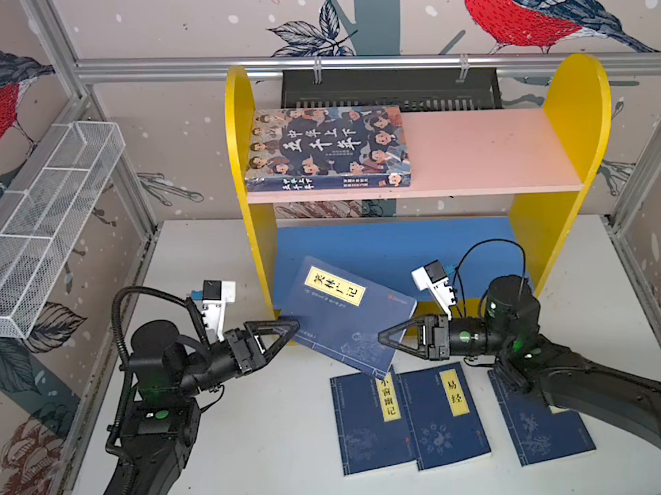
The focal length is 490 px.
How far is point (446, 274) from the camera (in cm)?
74.2
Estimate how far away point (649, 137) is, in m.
1.084
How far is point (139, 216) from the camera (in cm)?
121.0
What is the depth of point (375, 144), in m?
0.739
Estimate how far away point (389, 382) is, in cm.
93.5
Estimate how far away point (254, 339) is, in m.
0.665
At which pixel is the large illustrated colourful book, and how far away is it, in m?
(305, 148), 0.730 m
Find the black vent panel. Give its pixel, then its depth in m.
(460, 91), 0.953 m
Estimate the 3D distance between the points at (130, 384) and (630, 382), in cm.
58.8
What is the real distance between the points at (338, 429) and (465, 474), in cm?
23.3
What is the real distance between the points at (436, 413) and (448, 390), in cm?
5.0
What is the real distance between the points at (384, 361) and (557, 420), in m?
0.381
